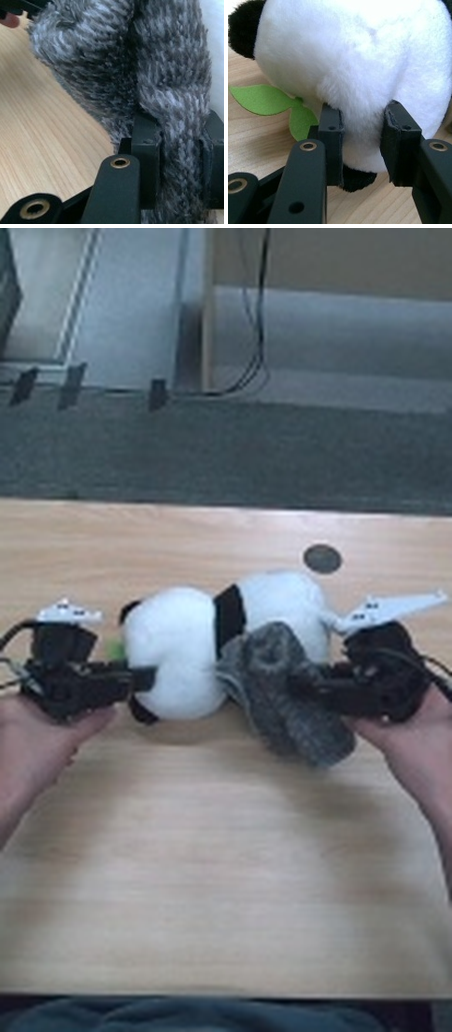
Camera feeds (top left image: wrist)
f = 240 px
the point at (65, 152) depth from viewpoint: 23cm
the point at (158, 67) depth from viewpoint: 8cm
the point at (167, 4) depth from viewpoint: 8cm
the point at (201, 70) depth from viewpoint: 8cm
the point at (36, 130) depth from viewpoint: 26cm
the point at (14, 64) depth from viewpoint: 33cm
